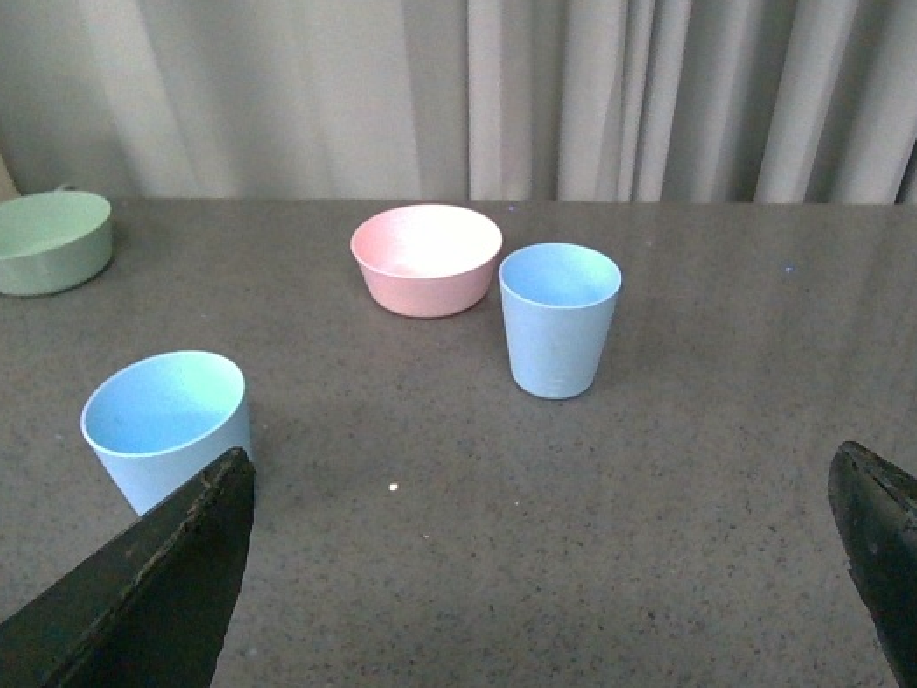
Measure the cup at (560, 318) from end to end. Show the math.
Physical size ≈ 10.5 cm
Edges: (560, 244), (560, 398)
Size in pixels = 398 - 244 = 154 px
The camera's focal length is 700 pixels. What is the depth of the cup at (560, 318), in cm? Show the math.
Distance = focal length · physical size / size in pixels = 700 · 10.5 / 154 = 47.7 cm
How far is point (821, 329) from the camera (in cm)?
53.7
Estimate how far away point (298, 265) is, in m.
0.63
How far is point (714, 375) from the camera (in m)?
0.49
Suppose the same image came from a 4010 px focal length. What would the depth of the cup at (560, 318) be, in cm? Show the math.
Distance = focal length · physical size / size in pixels = 4010 · 10.5 / 154 = 273.4 cm
